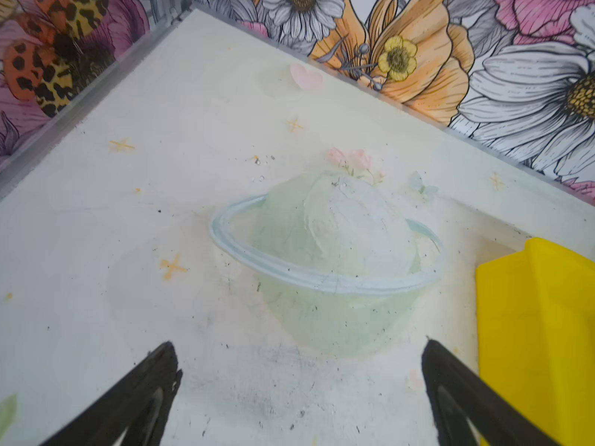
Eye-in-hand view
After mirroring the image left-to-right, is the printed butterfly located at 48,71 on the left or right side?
right
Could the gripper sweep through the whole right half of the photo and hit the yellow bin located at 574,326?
yes
